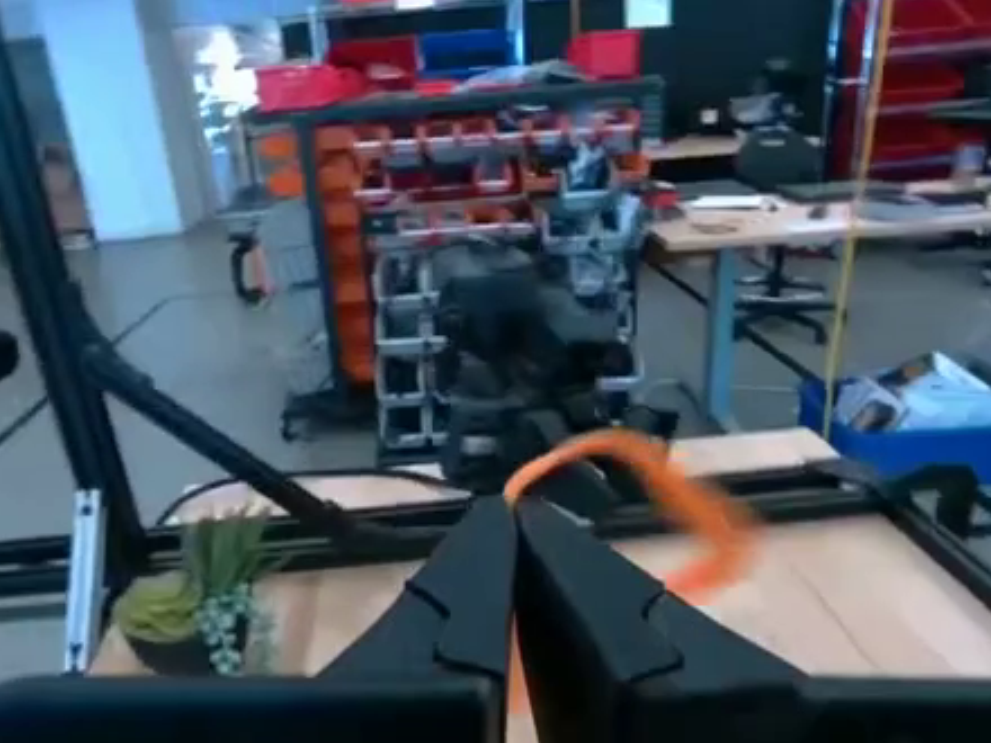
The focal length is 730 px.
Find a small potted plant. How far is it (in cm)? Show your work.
Position in the image: (194, 624)
Edge pixels: (125, 592), (253, 592)
Size in pixels = 253 - 125 = 128 px
True size ≈ 9.4 cm
Depth = focal length × true size / size in pixels = 730 × 9.4 / 128 = 53.6 cm
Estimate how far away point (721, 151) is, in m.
3.375
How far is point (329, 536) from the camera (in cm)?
68.6
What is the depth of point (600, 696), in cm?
6.5
